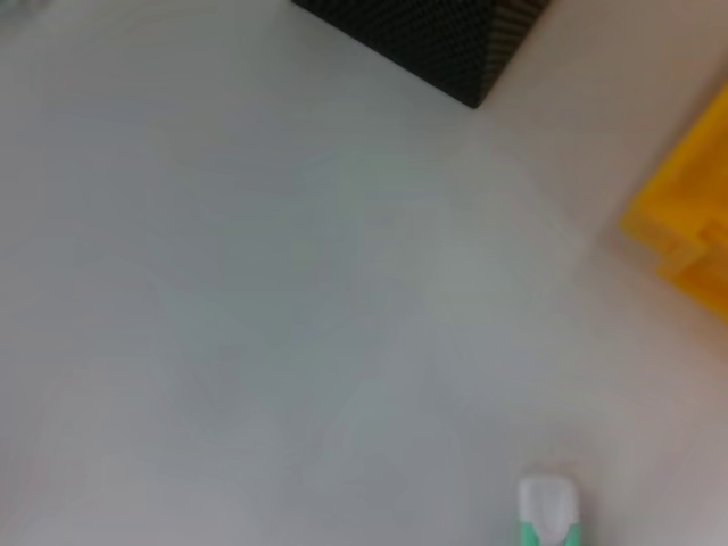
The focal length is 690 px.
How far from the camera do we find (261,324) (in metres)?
0.203

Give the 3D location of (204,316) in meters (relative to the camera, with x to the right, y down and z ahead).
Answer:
(-0.050, 0.012, 0.205)

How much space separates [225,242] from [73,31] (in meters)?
0.087

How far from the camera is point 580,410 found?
0.192 metres

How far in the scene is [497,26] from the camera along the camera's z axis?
0.164m

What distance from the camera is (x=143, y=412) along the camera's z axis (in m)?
0.202

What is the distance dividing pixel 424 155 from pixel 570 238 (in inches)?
1.93

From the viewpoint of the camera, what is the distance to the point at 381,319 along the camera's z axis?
20.1 centimetres

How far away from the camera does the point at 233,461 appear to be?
0.650 ft

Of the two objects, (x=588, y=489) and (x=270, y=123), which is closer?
(x=588, y=489)

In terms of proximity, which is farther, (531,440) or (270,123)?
(270,123)

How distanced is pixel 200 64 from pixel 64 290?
8.1 centimetres

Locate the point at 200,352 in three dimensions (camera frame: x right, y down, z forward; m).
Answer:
(-0.050, 0.023, 0.204)

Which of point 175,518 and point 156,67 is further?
point 156,67

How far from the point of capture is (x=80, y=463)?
0.662ft

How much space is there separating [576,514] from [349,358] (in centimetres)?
7.3

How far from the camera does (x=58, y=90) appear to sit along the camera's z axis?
220 millimetres

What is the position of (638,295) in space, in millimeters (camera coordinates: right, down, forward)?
(75, 6, 195)

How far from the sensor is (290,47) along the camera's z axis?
0.708 ft

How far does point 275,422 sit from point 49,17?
0.491ft

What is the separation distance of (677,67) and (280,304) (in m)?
0.136
